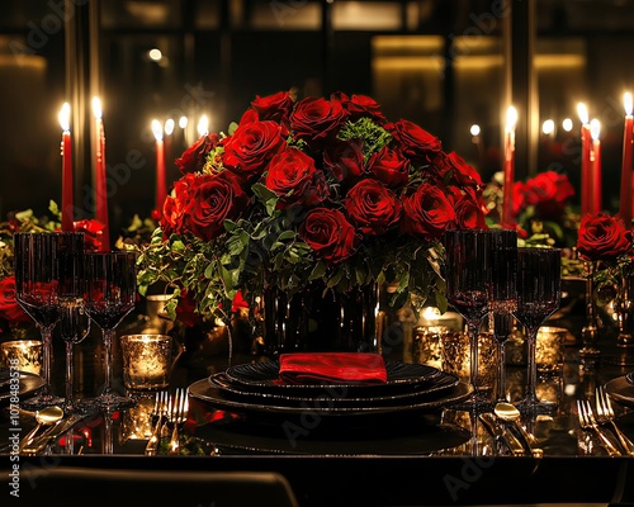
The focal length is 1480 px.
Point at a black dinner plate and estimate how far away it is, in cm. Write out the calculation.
Pixel: (322, 406)
Edges: (190, 396), (462, 401)
Span in pixels = sqrt((462 - 190)**2 + (401 - 396)**2) = 272 px
Actual span ~ 30.9 cm
Distance from the camera = focal length * actual span / span in pixels = 1480 * 30.9 / 272 = 168.1 cm
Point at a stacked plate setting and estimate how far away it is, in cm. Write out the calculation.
Pixel: (329, 397)
Edges: (189, 392), (471, 389)
Span in pixels = sqrt((471 - 189)**2 + (392 - 389)**2) = 282 px
Actual span ~ 32.6 cm
Distance from the camera = focal length * actual span / span in pixels = 1480 * 32.6 / 282 = 171.1 cm
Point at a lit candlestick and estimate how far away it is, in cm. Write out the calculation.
Pixel: (100, 175)
Edges: (95, 96), (104, 250)
Span in pixels = sqrt((104 - 95)**2 + (250 - 96)**2) = 154 px
Actual span ~ 23.6 cm
Distance from the camera = focal length * actual span / span in pixels = 1480 * 23.6 / 154 = 226.8 cm
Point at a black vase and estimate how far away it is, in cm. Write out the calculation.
Pixel: (321, 320)
Edges: (260, 322), (381, 318)
Span in pixels = sqrt((381 - 260)**2 + (322 - 318)**2) = 121 px
Actual span ~ 15.8 cm
Distance from the camera = focal length * actual span / span in pixels = 1480 * 15.8 / 121 = 193.3 cm
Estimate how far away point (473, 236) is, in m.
1.81
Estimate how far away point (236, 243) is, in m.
1.86
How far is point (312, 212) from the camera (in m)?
1.85
